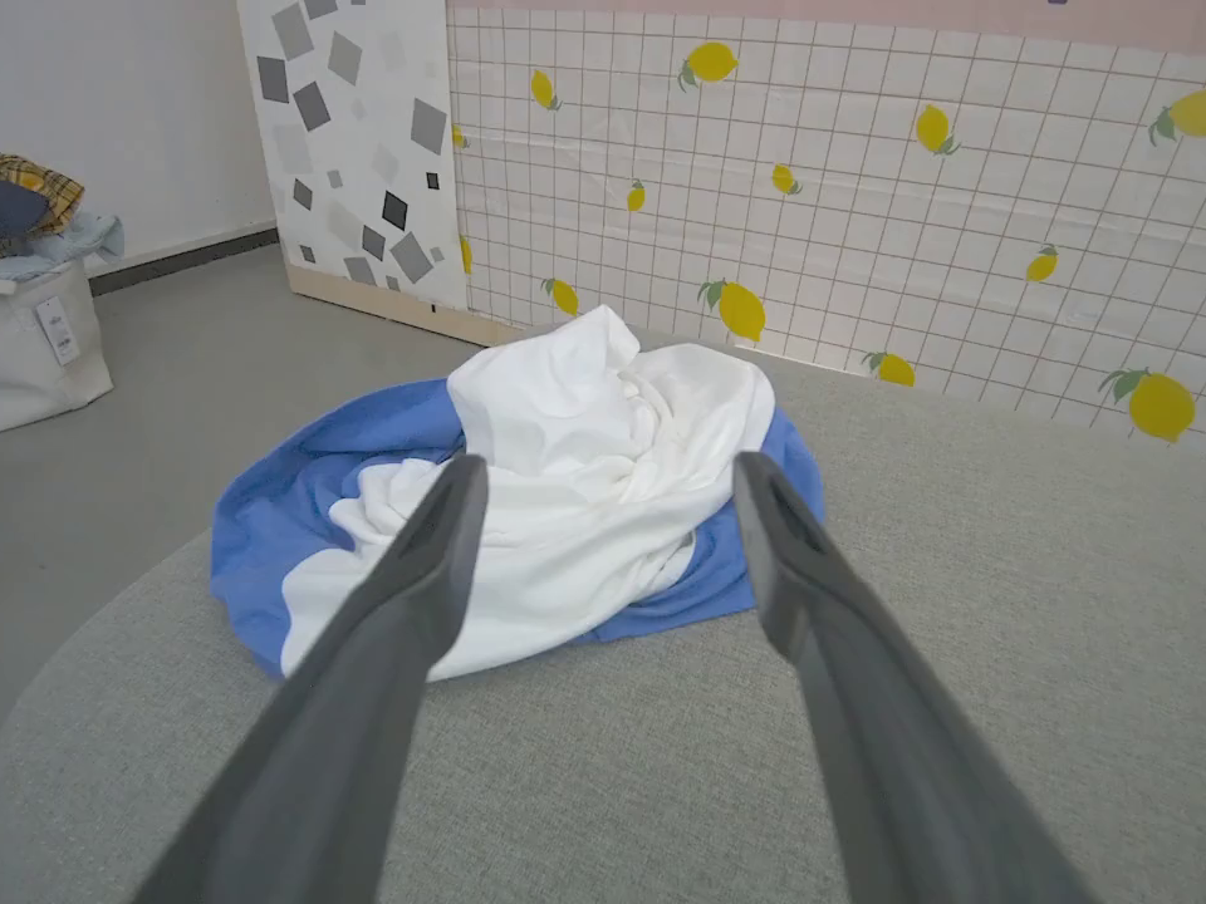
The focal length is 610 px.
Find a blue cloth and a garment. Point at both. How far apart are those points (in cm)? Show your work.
Blue cloth: at (393, 425), depth ~ 35.5 cm
Garment: at (612, 548), depth ~ 25.9 cm
Gap in the image plane ~ 13.3 cm
Depth gap = 35.5 - 25.9 = 9.6 cm
Total distance = sqrt(gap in the image plane**2 + depth gap**2) = sqrt(13.3**2 + 9.6**2) = 16.4 cm
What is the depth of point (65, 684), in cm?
26.0
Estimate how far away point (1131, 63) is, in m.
0.66
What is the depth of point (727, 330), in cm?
101.6
